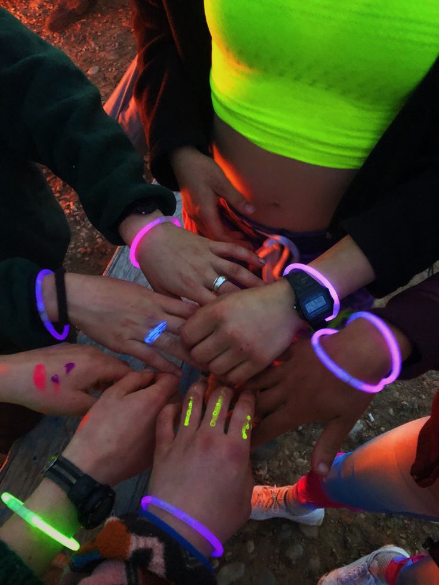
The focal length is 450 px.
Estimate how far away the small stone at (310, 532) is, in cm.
63.8
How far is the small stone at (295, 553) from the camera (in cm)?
62.8
